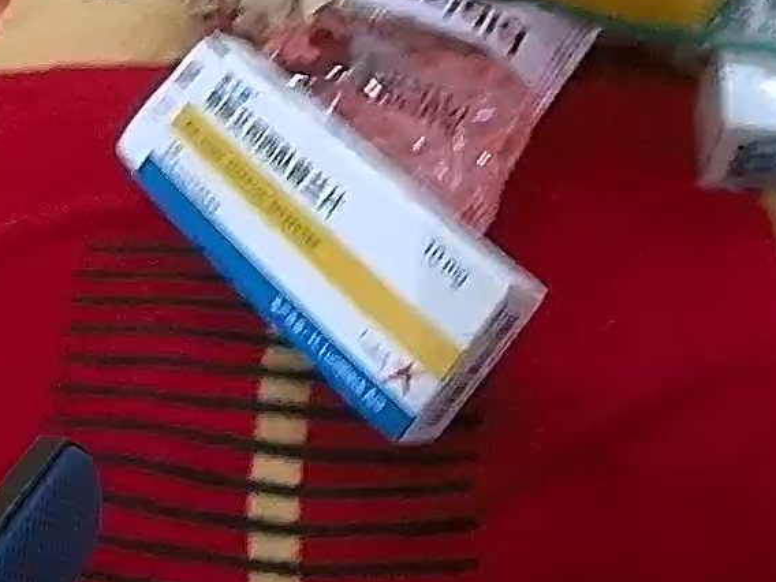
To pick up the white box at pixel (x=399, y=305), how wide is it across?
1.8 inches
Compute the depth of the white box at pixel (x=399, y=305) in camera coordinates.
7.1 inches
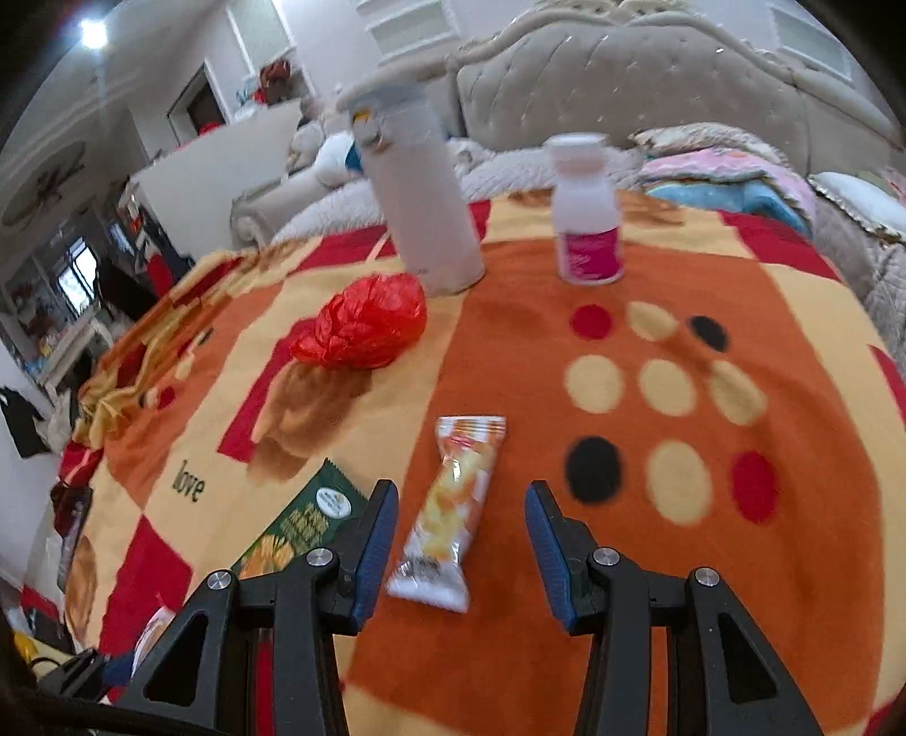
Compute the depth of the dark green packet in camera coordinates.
6.4 inches
